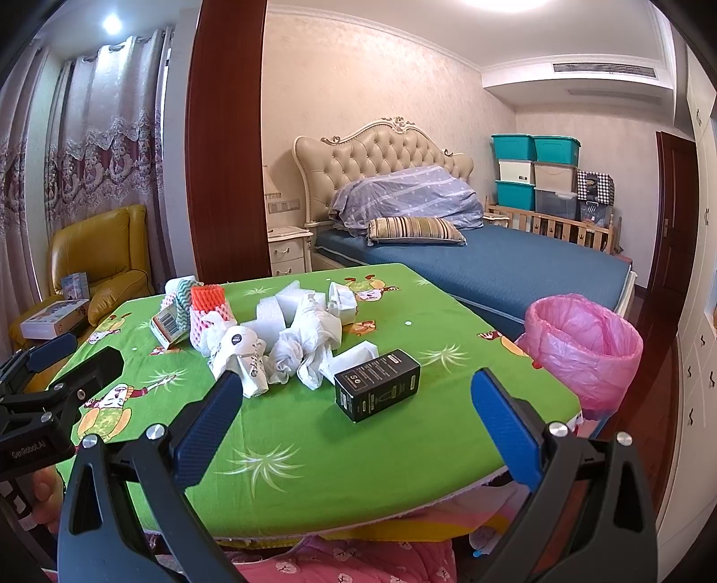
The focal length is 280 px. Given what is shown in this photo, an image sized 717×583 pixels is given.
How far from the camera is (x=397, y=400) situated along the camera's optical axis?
0.281 meters

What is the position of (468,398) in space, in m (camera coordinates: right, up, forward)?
(0.123, -0.116, 0.277)

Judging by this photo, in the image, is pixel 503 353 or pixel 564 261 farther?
pixel 564 261

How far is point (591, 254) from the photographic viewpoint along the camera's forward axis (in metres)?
1.401

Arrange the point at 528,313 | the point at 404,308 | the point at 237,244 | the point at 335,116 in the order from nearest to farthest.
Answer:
the point at 528,313 → the point at 404,308 → the point at 237,244 → the point at 335,116

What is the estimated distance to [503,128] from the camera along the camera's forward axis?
3.113m

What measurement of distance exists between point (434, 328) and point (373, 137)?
2.264 metres

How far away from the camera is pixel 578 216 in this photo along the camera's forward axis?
2315mm

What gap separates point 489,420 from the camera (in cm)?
9.2

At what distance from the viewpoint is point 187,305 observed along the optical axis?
1.183ft

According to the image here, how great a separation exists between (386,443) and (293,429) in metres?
0.093

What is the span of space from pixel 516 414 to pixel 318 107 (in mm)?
2517

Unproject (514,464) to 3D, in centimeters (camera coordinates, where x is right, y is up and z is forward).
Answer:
(5.2, -5.6, 6.9)

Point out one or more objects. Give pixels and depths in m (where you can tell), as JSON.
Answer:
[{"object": "blue bed", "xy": [484, 265], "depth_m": 1.153}, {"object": "pink bag", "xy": [583, 345]}, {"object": "black box", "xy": [377, 385], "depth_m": 0.259}]

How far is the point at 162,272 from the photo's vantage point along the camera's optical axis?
158.5 centimetres

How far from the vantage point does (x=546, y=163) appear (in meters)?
2.427

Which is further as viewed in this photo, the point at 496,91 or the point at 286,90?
the point at 496,91

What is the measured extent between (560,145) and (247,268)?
3382 millimetres
